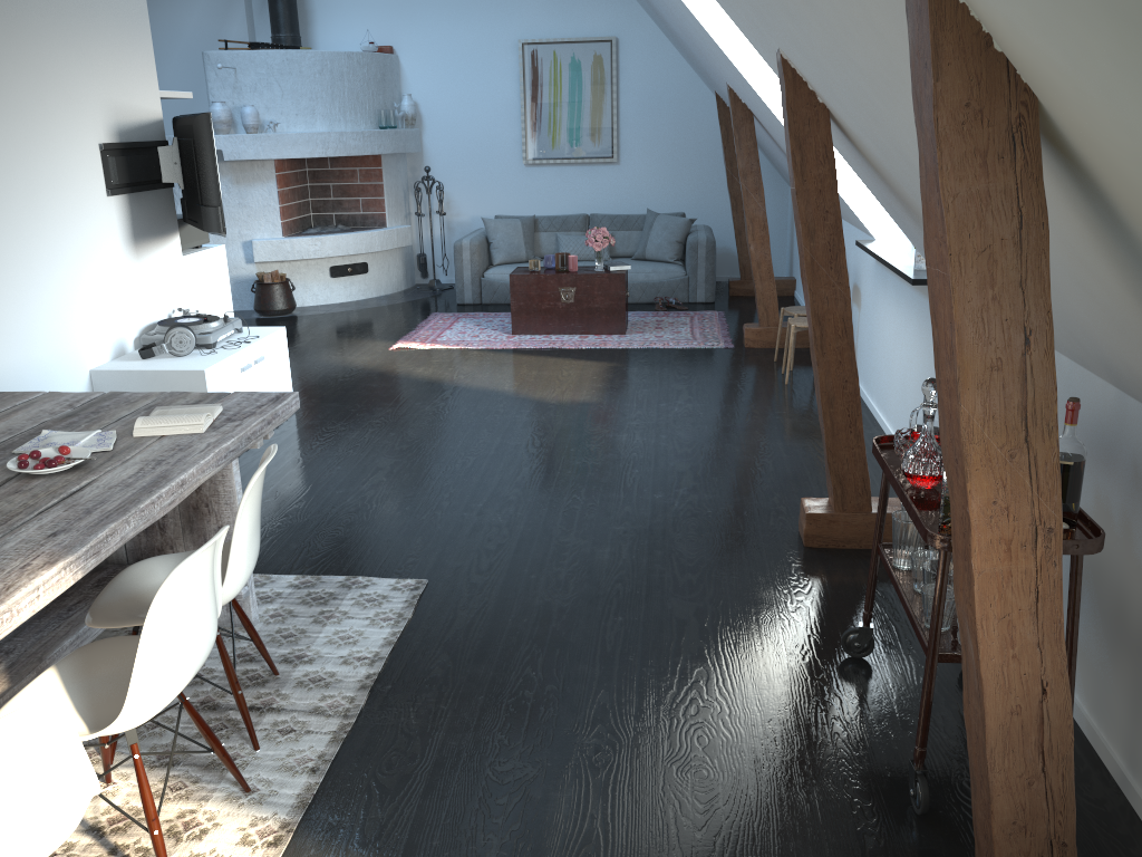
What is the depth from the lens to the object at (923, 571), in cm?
267.8
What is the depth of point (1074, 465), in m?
2.250
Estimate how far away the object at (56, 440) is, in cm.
287.5
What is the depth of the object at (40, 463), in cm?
267.7
